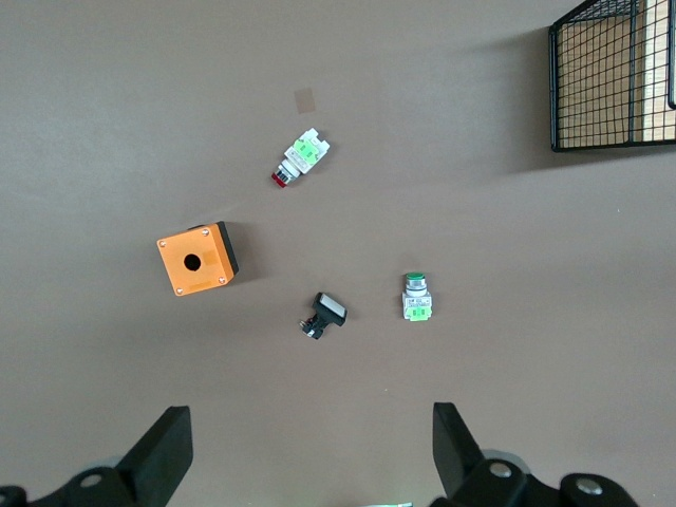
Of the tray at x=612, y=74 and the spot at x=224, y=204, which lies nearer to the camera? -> The tray at x=612, y=74
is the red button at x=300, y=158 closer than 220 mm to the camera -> No
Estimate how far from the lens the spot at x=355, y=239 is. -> About 578 mm
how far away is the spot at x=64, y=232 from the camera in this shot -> About 576 mm
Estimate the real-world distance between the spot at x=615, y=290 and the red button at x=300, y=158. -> About 492 mm
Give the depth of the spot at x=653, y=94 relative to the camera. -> About 390 mm
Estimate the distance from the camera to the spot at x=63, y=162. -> About 554 mm
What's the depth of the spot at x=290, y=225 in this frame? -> About 574 mm
